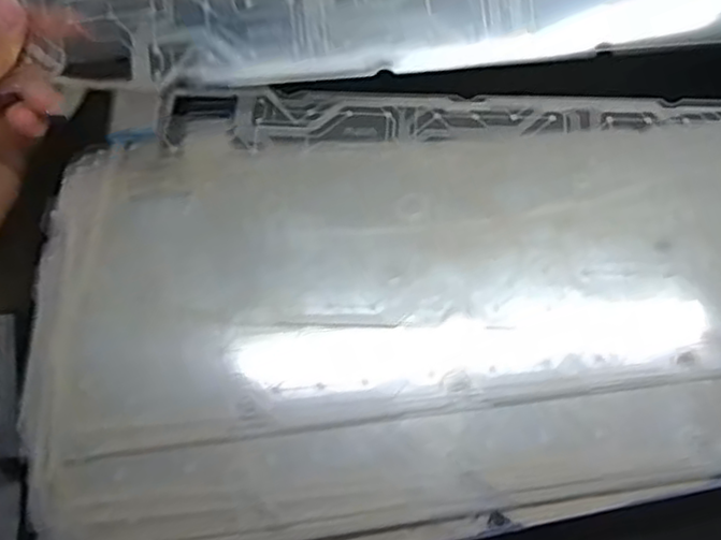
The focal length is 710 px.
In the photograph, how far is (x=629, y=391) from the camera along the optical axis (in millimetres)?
290

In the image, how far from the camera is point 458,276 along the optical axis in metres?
0.32

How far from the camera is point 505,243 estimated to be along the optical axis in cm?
32.1

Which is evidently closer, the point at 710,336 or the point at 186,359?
the point at 710,336

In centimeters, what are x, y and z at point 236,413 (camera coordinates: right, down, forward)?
(-4.9, 6.3, 32.3)

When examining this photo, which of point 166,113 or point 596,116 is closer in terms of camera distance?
point 596,116

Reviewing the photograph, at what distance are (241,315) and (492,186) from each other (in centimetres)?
12.9

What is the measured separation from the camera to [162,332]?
1.107ft

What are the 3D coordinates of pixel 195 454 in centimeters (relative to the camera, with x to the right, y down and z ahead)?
(-6.6, 8.0, 32.4)

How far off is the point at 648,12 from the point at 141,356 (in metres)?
0.28

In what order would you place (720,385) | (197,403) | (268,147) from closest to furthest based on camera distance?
(720,385)
(197,403)
(268,147)

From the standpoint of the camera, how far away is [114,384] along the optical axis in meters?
0.34

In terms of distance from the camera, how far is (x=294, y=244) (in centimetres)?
34.2

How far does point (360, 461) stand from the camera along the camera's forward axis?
0.31m

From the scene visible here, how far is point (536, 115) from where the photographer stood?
0.34m

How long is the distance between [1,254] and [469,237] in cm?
25.2

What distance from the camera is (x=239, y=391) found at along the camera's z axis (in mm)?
324

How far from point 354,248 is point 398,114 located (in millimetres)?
74

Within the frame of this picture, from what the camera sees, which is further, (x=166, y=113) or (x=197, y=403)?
(x=166, y=113)

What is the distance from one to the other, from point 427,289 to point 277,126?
4.50 inches

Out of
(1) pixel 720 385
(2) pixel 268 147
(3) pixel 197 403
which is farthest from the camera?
(2) pixel 268 147

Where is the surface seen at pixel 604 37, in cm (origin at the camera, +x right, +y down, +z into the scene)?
(11.5, -10.9, 31.7)

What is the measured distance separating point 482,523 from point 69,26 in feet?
0.96
